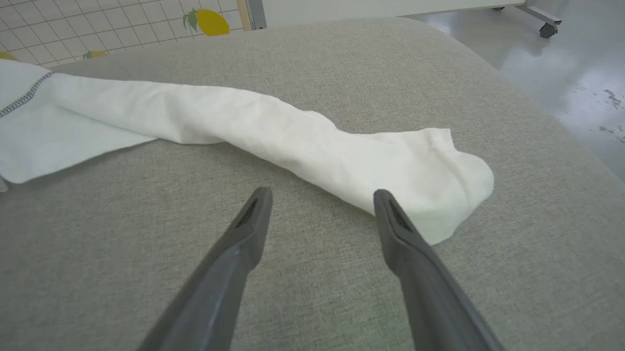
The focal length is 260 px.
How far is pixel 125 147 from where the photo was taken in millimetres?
175

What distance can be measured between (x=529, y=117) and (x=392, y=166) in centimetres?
16.4

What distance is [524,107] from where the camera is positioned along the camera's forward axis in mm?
228

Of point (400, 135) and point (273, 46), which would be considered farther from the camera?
point (273, 46)

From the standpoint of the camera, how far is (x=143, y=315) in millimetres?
114

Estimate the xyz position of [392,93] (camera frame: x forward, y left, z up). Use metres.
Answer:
(0.219, -0.069, 0.071)

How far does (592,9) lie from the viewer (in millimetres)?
1125

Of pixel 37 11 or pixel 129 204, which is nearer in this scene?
pixel 129 204

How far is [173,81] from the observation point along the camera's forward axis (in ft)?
0.761

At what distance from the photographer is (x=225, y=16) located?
0.697 metres

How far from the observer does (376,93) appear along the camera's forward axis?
217 millimetres

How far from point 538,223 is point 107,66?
40.4cm

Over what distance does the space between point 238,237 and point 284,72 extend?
197 millimetres

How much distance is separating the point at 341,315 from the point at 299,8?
1.002 metres

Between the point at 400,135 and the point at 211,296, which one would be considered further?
the point at 400,135

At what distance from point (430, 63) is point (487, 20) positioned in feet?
3.896

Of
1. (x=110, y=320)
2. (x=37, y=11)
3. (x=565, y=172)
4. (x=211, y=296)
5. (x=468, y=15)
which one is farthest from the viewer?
(x=468, y=15)

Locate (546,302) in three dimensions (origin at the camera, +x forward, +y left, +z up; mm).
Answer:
(120, -114, -62)

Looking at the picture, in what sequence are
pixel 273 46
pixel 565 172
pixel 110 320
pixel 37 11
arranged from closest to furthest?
pixel 110 320 < pixel 565 172 < pixel 273 46 < pixel 37 11

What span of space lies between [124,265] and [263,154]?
9.2 cm

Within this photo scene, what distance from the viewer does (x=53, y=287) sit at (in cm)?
12.1

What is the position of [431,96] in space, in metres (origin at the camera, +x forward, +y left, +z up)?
(0.223, -0.105, 0.070)

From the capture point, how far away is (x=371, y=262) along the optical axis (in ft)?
0.414
